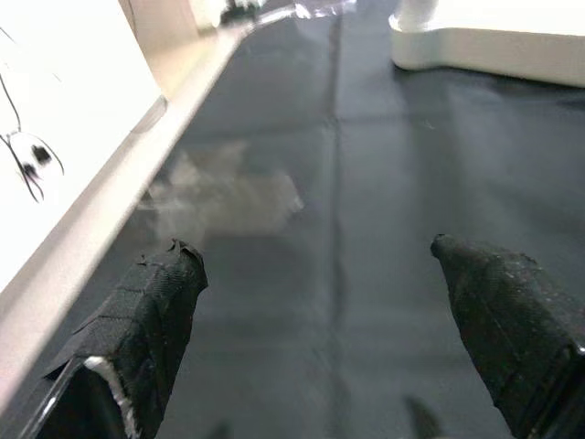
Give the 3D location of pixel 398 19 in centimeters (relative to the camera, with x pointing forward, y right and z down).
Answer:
(39.0, 10.7, -21.0)

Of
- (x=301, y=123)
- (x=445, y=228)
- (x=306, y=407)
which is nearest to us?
(x=306, y=407)

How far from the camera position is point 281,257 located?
234 millimetres

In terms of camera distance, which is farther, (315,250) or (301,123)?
(301,123)

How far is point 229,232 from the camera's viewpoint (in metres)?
0.260

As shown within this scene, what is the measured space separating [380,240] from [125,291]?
0.584 feet

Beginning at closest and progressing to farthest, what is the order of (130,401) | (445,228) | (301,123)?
(130,401) → (445,228) → (301,123)

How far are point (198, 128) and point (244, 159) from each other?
0.094 metres

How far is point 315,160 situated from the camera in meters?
0.305

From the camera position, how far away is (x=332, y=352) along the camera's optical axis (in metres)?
0.181

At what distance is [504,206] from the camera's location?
9.16 inches

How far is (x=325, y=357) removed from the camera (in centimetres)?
18.0

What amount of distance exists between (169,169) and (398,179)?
0.658ft

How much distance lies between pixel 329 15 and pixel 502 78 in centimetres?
34.6

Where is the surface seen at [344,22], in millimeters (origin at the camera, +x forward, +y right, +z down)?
(556, 70, -295)

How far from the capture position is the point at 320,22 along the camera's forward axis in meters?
0.575

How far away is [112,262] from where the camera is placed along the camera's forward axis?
0.265 m

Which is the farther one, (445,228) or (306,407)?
(445,228)

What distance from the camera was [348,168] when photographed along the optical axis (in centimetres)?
28.9

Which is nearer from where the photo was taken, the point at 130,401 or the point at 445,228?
the point at 130,401

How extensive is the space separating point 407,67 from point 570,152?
7.52 inches

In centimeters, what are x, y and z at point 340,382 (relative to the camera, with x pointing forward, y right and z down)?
(16.9, 2.0, 7.4)

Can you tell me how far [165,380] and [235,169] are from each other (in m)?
0.252
